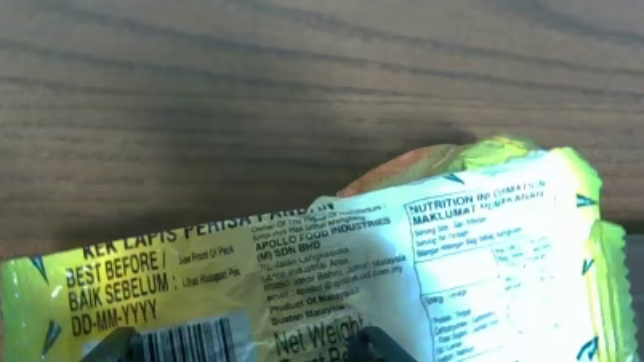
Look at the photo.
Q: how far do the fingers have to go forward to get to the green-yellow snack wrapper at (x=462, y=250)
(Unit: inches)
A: 0.8 inches
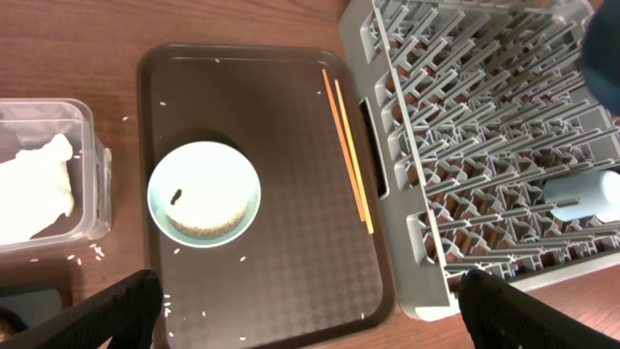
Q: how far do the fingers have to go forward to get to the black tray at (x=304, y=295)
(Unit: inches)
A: 8.6 inches
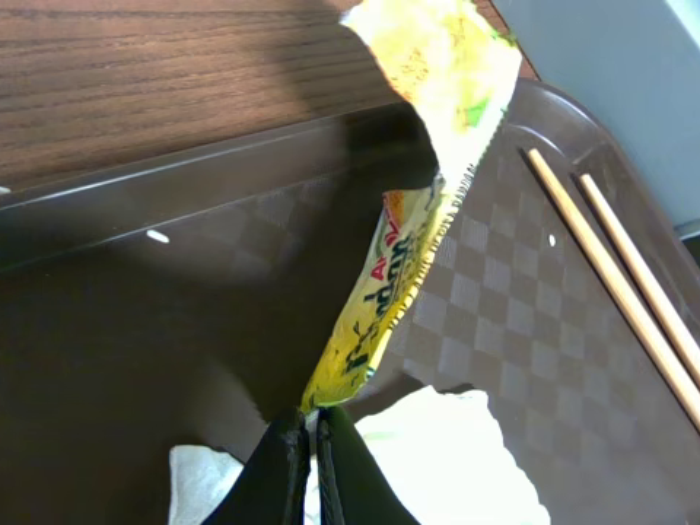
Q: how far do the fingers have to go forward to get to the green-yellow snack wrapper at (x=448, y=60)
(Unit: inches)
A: 2.6 inches
